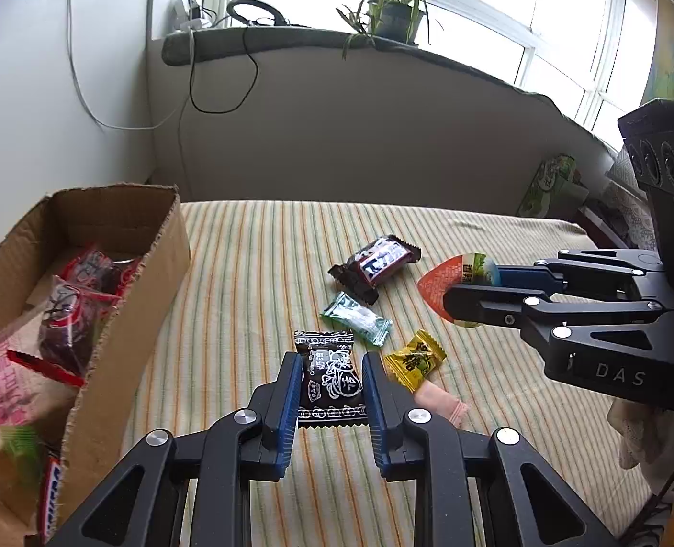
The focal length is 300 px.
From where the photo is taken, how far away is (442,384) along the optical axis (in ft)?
0.58

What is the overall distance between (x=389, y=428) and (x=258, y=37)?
64.5 cm

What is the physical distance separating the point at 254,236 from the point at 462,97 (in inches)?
24.87

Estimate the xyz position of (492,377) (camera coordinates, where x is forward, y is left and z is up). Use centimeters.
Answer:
(18.3, -11.3, -7.4)

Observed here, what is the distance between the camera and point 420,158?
0.68 meters

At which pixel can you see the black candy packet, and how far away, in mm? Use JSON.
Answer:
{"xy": [331, 381], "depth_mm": 112}

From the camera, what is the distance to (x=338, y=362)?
11.9 centimetres

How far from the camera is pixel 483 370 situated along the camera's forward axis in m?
0.19

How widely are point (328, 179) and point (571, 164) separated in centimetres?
76.9

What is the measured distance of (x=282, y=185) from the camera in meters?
0.67

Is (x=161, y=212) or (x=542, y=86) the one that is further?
(x=542, y=86)

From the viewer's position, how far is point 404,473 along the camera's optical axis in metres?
0.06

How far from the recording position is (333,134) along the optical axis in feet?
1.98

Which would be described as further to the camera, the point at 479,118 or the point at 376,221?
the point at 479,118

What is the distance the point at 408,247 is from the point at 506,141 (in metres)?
0.69

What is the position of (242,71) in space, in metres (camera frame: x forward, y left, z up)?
(0.471, 0.188, 0.412)

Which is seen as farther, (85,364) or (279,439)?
(85,364)

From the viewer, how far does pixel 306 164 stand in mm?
644
